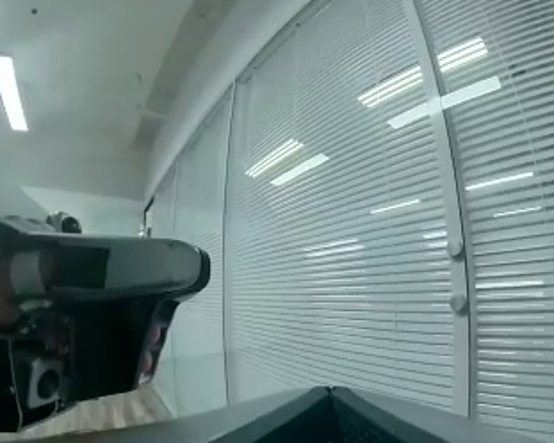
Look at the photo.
Can you tell how much farther the camera is from the spot at (187, 354) than from the knobs near (458, 249)?
Answer: 1.10m
Can you tell how much farther the camera is from the spot at (277, 77) than from the spot at (533, 376)?
Answer: 0.95m
Can you tell how much farther the camera is from the spot at (499, 207) than from the spot at (512, 376)?
Answer: 0.09m
What depth does the camera see the spot at (376, 175) at?
Answer: 0.64m
How far off is the spot at (374, 193) from whoever took this picture?
Answer: 0.63m
The spot at (187, 354) and the knobs near (458, 249): distance?
Answer: 1.59m
